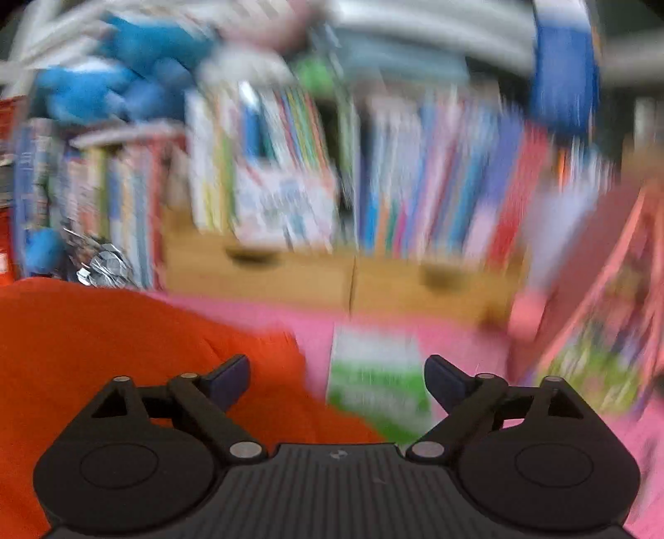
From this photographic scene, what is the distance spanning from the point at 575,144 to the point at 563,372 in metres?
0.295

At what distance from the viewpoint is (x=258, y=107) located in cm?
36.0

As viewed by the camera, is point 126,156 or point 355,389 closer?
point 355,389

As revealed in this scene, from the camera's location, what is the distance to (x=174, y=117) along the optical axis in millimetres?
350

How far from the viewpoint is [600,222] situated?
0.773 ft

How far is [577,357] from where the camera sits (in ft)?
0.752

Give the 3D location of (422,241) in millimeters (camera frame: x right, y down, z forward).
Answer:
(104, -57, 376)

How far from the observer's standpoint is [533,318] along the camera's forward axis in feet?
0.916

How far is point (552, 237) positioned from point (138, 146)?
572mm

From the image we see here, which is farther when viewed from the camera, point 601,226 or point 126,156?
point 126,156

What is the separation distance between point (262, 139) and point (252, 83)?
3.41 inches

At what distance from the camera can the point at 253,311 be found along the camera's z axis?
1.141ft

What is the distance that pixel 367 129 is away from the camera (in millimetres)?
354

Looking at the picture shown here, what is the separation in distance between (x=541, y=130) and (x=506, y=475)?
17.72 inches

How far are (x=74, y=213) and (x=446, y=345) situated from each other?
1.860ft

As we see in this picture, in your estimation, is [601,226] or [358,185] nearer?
[601,226]

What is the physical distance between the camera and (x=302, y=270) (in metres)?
0.366

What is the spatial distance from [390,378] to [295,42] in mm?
488

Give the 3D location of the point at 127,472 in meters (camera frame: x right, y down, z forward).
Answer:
(-0.040, 0.035, 0.041)

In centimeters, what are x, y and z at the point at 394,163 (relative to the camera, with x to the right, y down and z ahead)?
(6.5, -14.6, 34.4)

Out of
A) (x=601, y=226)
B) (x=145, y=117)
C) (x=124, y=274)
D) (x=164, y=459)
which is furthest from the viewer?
(x=124, y=274)

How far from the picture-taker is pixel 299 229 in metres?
0.352

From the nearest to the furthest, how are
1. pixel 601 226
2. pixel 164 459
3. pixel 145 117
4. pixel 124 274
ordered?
pixel 164 459
pixel 601 226
pixel 145 117
pixel 124 274
